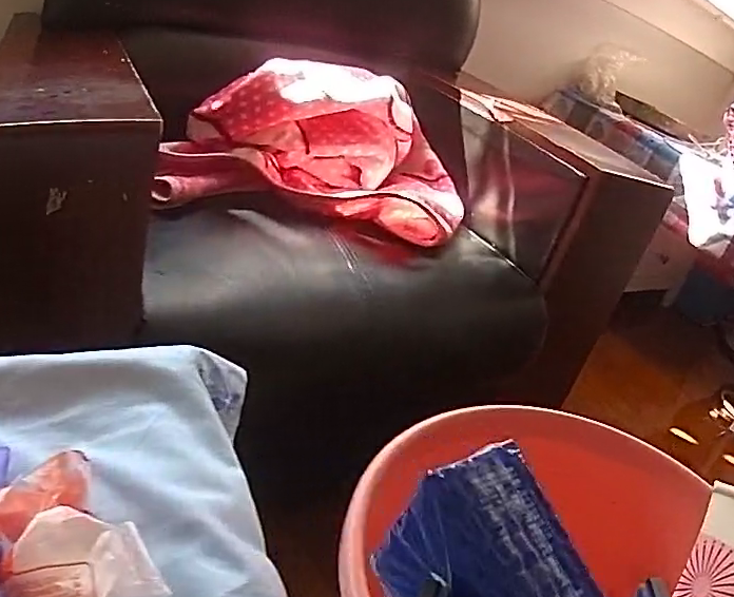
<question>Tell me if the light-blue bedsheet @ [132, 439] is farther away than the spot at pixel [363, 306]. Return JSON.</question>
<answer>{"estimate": false}</answer>
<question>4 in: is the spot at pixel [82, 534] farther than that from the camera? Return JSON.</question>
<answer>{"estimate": true}</answer>
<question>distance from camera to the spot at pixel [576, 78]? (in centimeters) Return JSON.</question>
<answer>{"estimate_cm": 173.7}</answer>
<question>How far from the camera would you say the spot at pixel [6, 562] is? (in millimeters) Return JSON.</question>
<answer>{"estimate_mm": 195}</answer>
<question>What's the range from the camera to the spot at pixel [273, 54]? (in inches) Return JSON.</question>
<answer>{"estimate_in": 39.6}</answer>
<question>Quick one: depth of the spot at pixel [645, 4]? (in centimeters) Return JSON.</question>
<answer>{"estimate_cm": 161.2}</answer>
